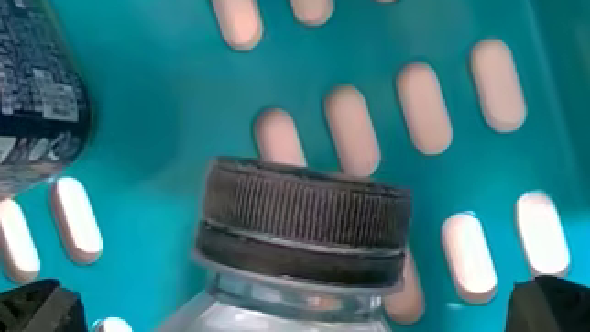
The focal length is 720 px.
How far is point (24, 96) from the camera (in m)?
0.143
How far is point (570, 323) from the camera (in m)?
0.104
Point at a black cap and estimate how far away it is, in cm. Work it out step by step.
Location: (284, 221)
Endpoints: (203, 208), (405, 241)
Apparent size = √((405 − 203)² + (241 − 208)²) = 205 px
Physical size ≈ 3.8 cm
Depth = focal length × physical size / apparent size = 720 × 3.8 / 205 = 13.3 cm
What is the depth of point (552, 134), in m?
0.168
